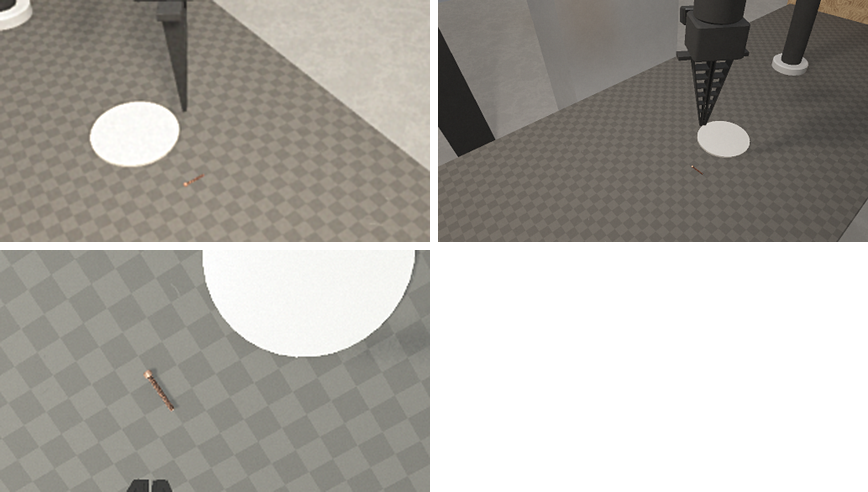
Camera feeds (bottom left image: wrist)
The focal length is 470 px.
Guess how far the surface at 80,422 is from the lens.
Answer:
approximately 25.6 centimetres
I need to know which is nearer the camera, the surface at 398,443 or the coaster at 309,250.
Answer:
the coaster at 309,250
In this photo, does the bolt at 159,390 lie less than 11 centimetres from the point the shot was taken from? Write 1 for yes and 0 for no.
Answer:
0
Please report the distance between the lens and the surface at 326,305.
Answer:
approximately 24.4 centimetres
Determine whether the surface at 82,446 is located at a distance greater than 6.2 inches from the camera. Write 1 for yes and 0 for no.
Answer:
1
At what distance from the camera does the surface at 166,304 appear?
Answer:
approximately 24.2 centimetres
